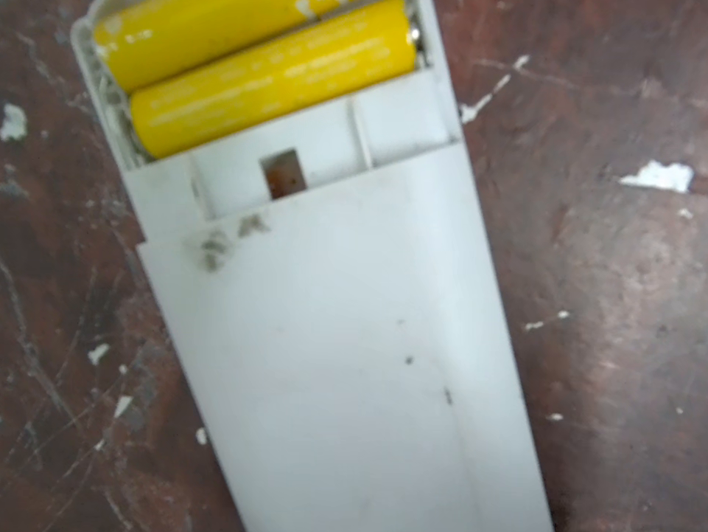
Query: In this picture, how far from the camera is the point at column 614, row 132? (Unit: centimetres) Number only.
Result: 8.1
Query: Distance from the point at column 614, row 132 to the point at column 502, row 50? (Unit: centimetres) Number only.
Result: 2.2
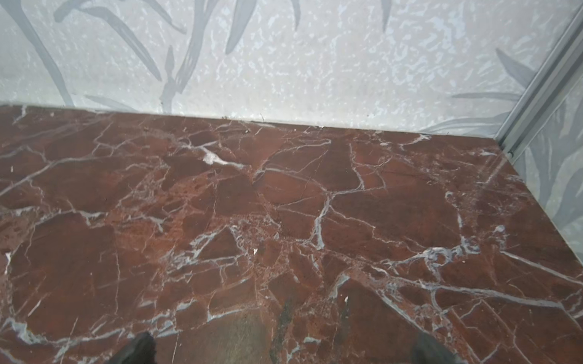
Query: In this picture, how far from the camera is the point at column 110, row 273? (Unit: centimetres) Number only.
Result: 25.0
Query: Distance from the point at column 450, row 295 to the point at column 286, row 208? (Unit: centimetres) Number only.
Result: 18.8
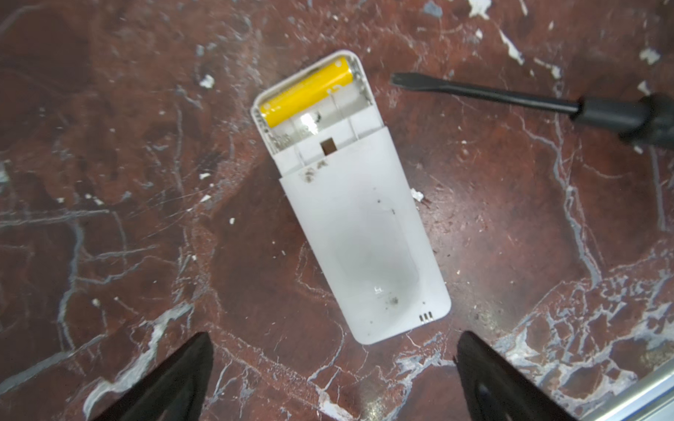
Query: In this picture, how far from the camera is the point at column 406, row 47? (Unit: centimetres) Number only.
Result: 11.3
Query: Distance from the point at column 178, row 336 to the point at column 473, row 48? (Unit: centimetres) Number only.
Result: 21.6
